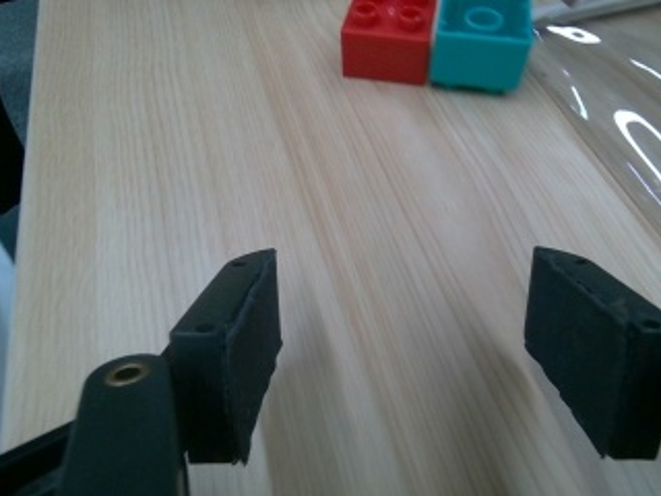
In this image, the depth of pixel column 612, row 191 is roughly 0.134 m.
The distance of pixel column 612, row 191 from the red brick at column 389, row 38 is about 0.089 m.
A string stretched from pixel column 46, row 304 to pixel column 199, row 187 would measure 0.053 m.
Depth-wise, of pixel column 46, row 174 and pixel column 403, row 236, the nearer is pixel column 403, row 236.
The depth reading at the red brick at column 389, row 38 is 0.153 m.
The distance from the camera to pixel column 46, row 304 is 0.126 m.
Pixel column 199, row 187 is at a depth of 0.145 m.
